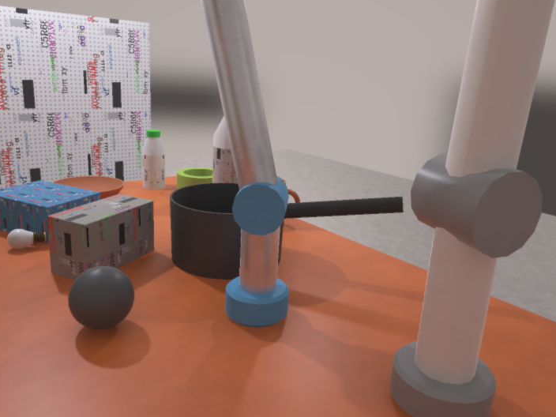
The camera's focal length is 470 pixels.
- the ball at [101, 297] depth (from camera) (centimetres): 48.7
- measured depth of the box at [32, 204] (centimetres): 73.4
- nearer the camera, the bottle at [153, 161] or point [188, 252]: point [188, 252]
- camera range to the pot at [219, 234] (centimetres): 63.2
- point [373, 412] camera depth (centimetres): 41.6
- point [10, 192]/point [286, 190] farther from lens: point [10, 192]
- depth at point [40, 174] (centimetres): 122.0
- point [120, 256] range from camera (centimetres): 66.8
